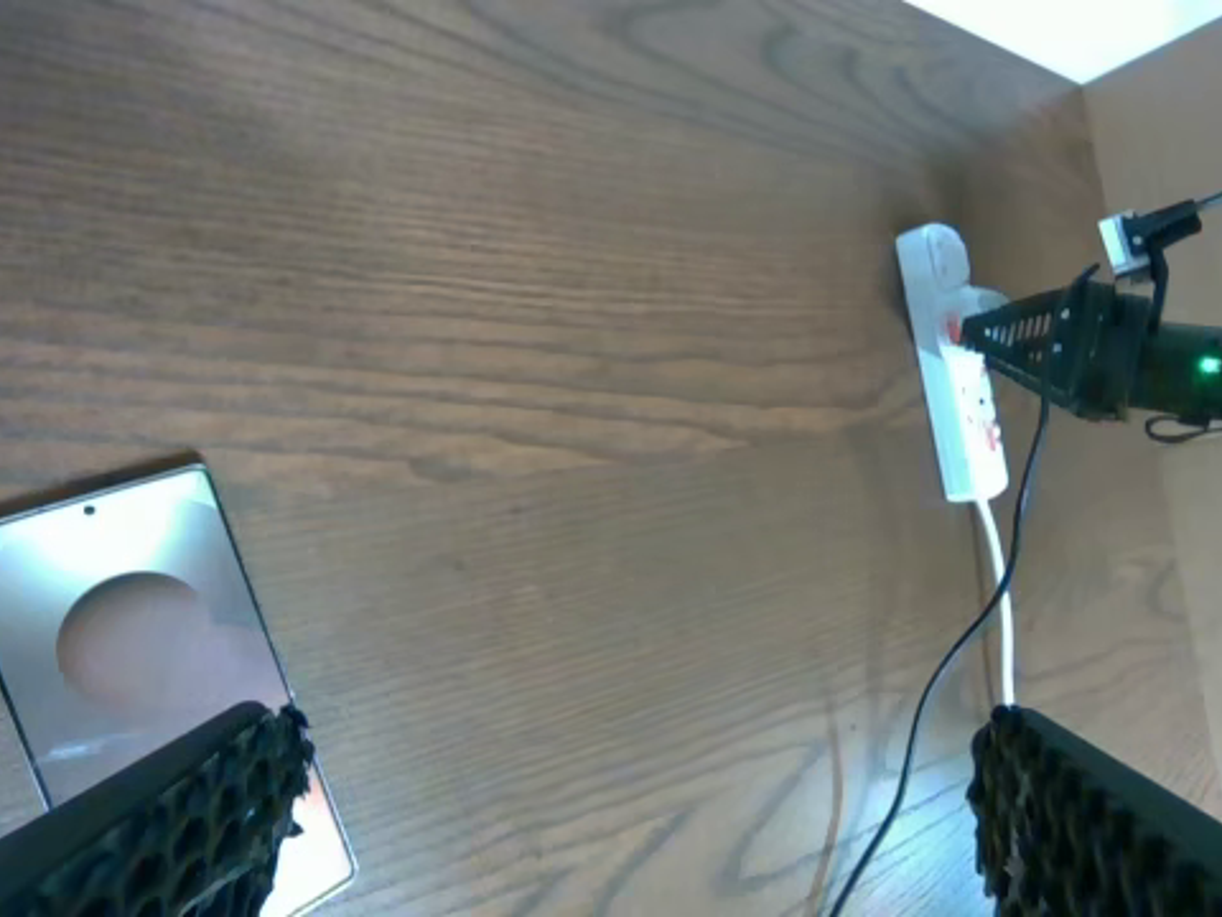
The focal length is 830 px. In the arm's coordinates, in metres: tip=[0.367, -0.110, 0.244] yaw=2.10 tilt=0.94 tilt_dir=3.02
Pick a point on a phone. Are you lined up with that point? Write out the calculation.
Phone: pixel (105, 584)
Spot straight below the gripper: (173, 687)
Gap right in the picture ≈ -0.026 m
Gap up in the picture ≈ 0.034 m
Picture right, in the arm's axes = (cos(yaw), sin(yaw)) = (cos(2.10), sin(2.10)) = (-0.505, 0.863)
Picture up, in the arm's axes = (-sin(yaw), cos(yaw)) = (-0.863, -0.505)
Move = gap right × picture right + gap up × picture up = -0.026 × (-0.505, 0.863) + 0.034 × (-0.863, -0.505) = (-0.016, -0.040) m
Target = tip + move = (0.367, -0.110) + (-0.016, -0.040) = (0.351, -0.150) m
Distance to move = √((-0.016)² + (-0.040)²) = 0.043 m
Lined up (within 0.02 m)? 0.043 ≥ 0.02, so no
